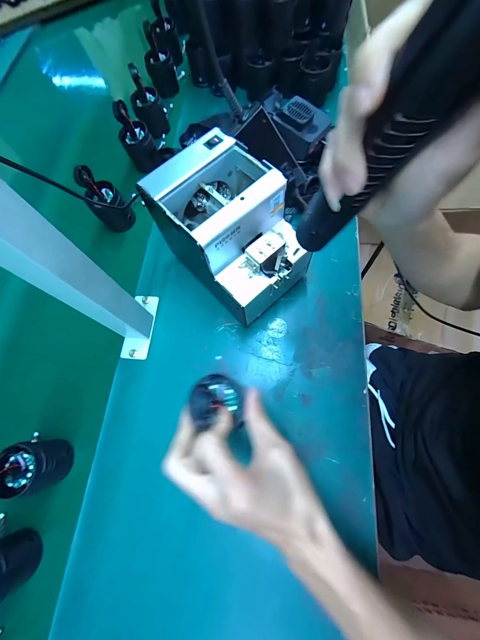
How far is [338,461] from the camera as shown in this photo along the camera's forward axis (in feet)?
1.062

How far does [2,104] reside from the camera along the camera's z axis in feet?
2.513

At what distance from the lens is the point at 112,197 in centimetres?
43.3

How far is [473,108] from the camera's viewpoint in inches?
4.71

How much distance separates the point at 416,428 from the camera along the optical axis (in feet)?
1.368

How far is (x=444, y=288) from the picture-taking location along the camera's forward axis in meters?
0.319

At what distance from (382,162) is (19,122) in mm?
1117

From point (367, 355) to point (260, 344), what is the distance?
0.902ft

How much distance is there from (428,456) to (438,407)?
0.074 m

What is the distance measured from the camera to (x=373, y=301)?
75.1 cm

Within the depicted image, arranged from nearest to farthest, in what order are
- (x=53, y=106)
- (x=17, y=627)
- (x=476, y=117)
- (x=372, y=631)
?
1. (x=476, y=117)
2. (x=372, y=631)
3. (x=17, y=627)
4. (x=53, y=106)

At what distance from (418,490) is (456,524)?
0.049 m

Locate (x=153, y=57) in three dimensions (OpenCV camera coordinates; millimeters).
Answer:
(-180, -544, 550)

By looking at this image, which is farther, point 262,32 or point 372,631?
point 262,32

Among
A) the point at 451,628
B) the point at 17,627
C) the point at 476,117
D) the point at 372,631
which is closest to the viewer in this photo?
the point at 476,117

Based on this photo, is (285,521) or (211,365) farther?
(211,365)

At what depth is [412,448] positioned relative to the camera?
40.9cm

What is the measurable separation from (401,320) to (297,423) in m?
0.539

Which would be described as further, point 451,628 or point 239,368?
point 451,628

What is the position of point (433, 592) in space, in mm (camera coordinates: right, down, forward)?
(489, 690, 670)

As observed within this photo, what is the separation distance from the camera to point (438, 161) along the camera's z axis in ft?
0.458

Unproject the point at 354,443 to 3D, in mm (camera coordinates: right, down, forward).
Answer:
(142, 153, 330)

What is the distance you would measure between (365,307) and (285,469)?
0.638 meters
